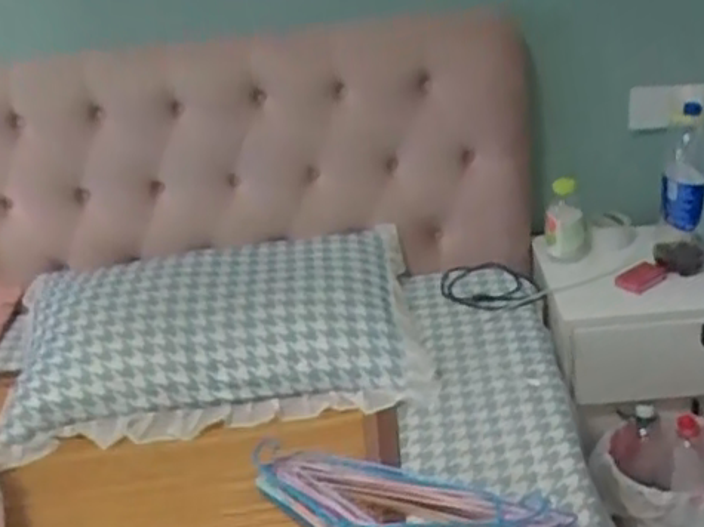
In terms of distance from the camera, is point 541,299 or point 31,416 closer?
point 31,416

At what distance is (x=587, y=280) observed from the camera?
169.7cm

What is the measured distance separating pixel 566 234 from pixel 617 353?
0.816 feet

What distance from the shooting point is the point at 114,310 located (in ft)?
5.391

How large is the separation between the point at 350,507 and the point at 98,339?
599 mm

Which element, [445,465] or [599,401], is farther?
[599,401]

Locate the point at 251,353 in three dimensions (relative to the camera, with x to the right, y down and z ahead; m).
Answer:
(-0.179, 0.159, 1.555)

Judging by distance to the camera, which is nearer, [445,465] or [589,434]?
[445,465]

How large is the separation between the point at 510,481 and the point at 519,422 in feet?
0.399

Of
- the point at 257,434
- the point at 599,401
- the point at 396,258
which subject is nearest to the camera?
the point at 257,434

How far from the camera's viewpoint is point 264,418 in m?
1.504

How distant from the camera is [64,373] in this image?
154.2 centimetres

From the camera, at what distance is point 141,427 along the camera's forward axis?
149.5 centimetres

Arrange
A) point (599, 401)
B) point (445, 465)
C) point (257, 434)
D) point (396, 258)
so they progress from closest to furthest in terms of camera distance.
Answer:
1. point (445, 465)
2. point (257, 434)
3. point (599, 401)
4. point (396, 258)

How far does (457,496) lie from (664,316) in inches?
25.49

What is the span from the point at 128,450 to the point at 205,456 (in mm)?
140

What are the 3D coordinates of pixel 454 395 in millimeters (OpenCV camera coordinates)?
(172, 223, 1461)

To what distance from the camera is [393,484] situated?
1233mm

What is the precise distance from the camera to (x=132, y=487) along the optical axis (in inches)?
54.92

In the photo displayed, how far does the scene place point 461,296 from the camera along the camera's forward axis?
173.4 centimetres

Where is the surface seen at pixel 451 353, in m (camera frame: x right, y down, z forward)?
(0.181, 0.163, 1.578)

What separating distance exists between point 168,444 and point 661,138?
1190mm

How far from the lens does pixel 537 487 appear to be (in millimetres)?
1246
